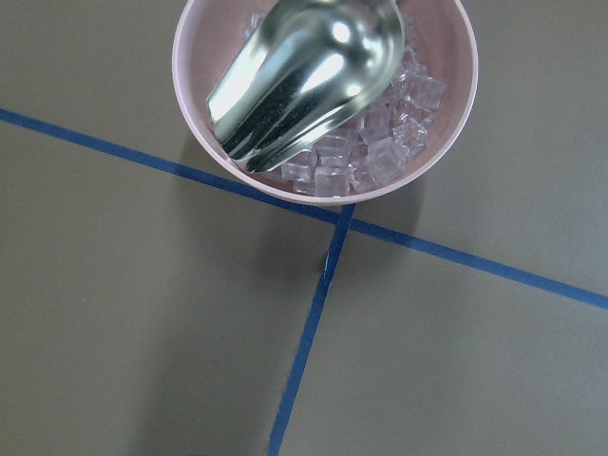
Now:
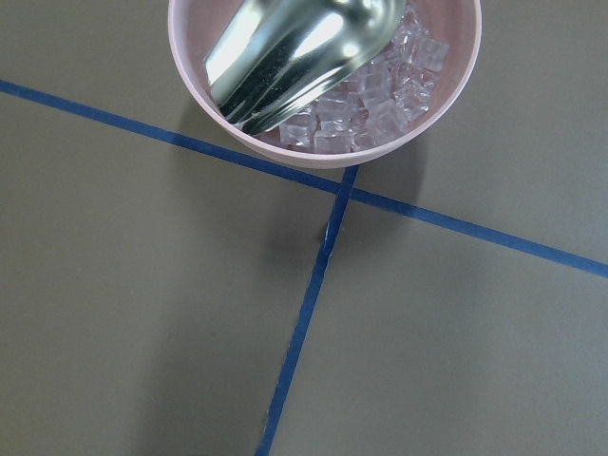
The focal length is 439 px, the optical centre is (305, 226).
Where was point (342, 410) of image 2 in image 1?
[342, 440]
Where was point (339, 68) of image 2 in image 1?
[341, 107]
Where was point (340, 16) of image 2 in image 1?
[341, 56]
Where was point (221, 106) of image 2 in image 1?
[225, 143]
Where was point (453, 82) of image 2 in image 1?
[451, 122]
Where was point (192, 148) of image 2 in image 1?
[193, 178]
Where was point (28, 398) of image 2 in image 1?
[29, 429]
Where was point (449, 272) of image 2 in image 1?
[446, 302]
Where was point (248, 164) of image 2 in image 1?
[249, 195]
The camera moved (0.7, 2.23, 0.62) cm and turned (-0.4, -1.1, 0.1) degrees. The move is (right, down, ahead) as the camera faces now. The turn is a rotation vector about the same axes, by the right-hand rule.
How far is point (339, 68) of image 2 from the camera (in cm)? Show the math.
Match in image 1: (341, 107)
Lens distortion: small
Without the rotation = (341, 107) rotated by (0.4, 1.1, -0.1) degrees = (349, 103)
Shift in y = 103 - 68 = 35 px
Pixels from centre = 103 - 226 = -123 px
Depth = (focal length * move down - pixels from centre * move ahead) / shift = (439 * 2.23 - (-123) * 0.62) / 35 = (978.97 - (-76.26)) / 35 = 1055.23 / 35 = 30.1 cm
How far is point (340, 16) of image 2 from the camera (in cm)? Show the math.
Match in image 1: (341, 56)
Lens distortion: small
Without the rotation = (341, 56) rotated by (0.4, 1.1, -0.1) degrees = (349, 52)
Shift in y = 52 - 16 = 36 px
Pixels from centre = 52 - 226 = -174 px
Depth = (focal length * move down - pixels from centre * move ahead) / shift = (439 * 2.23 - (-174) * 0.62) / 36 = (978.97 - (-107.88)) / 36 = 1086.85 / 36 = 30.2 cm
